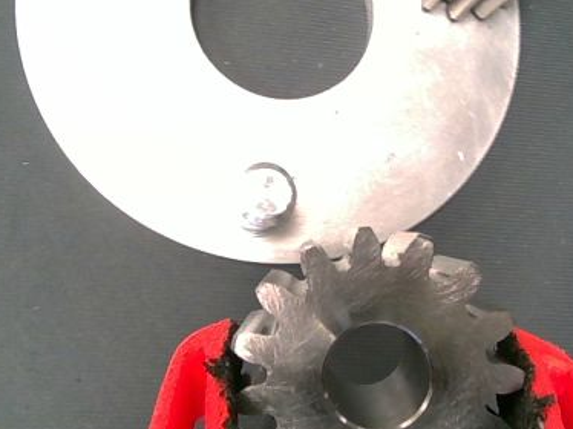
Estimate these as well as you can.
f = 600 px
the depth at point (164, 402)? 0.079m.
In the actual world, point (164, 402) is how far from point (363, 247)? 0.034m.
Find the distance between point (55, 114) and the camera. 0.156m.
